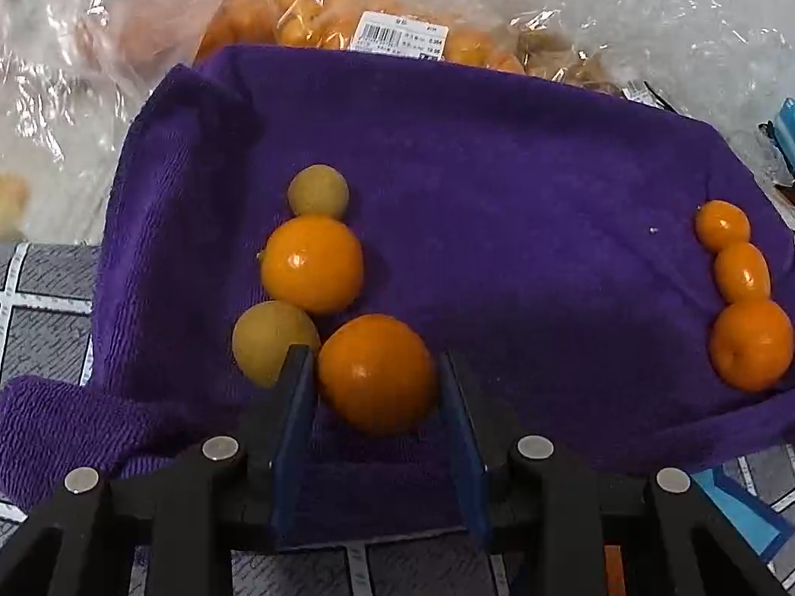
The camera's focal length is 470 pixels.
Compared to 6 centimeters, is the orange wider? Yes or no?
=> no
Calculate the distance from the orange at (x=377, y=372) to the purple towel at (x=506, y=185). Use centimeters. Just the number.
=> 15.0
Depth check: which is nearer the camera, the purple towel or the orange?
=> orange
